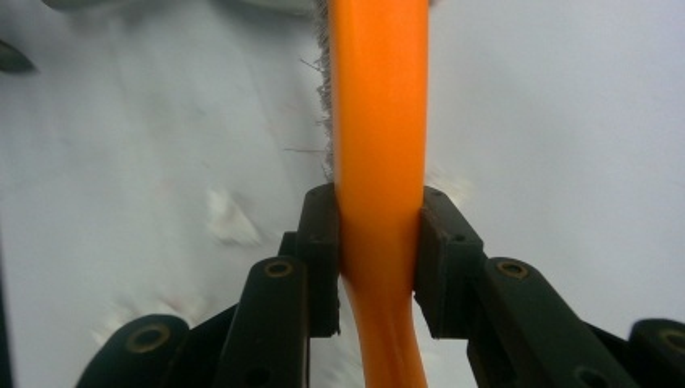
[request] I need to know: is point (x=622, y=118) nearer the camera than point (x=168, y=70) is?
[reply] Yep
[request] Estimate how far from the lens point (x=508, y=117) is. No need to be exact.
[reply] 22 cm
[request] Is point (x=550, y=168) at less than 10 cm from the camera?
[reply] Nope
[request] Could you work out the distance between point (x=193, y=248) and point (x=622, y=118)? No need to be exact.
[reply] 28 cm
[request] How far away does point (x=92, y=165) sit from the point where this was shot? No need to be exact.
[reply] 24 cm
